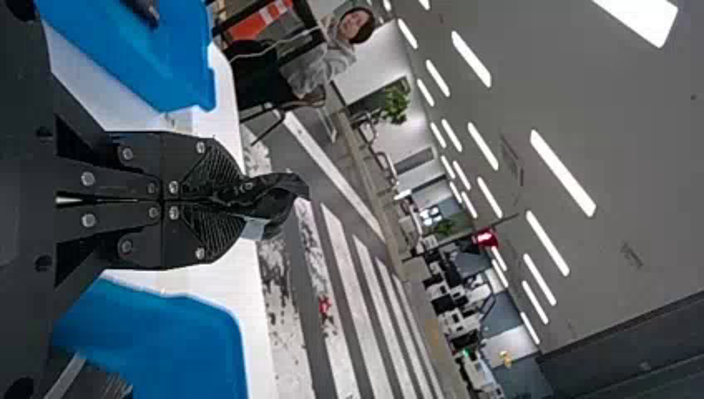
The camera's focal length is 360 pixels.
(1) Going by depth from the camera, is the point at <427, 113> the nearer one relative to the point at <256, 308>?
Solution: no
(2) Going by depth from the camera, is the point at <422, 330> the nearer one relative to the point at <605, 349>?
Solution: no
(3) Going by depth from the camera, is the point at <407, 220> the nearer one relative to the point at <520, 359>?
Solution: yes
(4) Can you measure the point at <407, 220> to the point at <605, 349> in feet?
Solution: ~28.6 feet
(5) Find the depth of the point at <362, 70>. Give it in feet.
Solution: ~28.9 feet
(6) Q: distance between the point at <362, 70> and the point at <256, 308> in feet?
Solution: ~29.2 feet
